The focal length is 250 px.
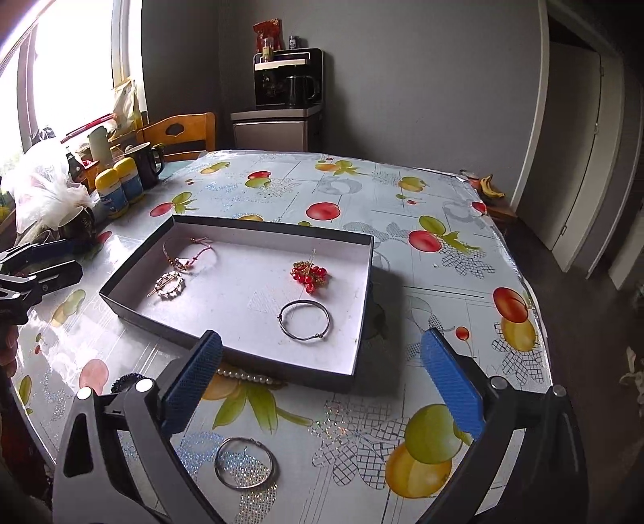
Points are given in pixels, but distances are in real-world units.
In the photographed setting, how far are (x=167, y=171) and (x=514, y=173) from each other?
175.2 centimetres

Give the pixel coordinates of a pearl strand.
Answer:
(246,376)

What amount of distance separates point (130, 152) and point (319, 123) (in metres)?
1.017

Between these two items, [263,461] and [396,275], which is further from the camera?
[396,275]

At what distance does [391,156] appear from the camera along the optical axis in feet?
4.275

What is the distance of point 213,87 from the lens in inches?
45.72

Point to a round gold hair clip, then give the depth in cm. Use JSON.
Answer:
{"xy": [171, 283], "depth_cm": 27.1}

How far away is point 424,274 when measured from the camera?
285 mm

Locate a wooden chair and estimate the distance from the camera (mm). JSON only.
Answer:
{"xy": [181, 135], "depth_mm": 722}

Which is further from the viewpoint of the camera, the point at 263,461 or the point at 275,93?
the point at 275,93

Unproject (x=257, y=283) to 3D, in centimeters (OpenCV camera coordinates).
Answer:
(-6.9, 2.2, 27.3)

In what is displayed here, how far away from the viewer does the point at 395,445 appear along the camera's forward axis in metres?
0.147

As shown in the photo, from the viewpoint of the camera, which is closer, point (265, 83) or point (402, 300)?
point (402, 300)

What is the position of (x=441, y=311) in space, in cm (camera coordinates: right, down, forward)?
(13.4, 5.1, 24.4)

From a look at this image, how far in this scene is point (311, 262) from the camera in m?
0.299

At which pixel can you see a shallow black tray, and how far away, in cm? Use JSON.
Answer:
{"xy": [346, 379], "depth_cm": 15.9}

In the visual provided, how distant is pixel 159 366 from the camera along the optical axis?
192 mm

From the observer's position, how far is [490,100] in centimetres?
89.0

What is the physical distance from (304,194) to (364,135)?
41.76 inches

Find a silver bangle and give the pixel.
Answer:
(244,464)

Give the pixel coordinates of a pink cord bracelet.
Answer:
(189, 254)

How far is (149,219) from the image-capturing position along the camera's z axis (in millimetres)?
397

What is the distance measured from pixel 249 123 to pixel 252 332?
1.122 meters
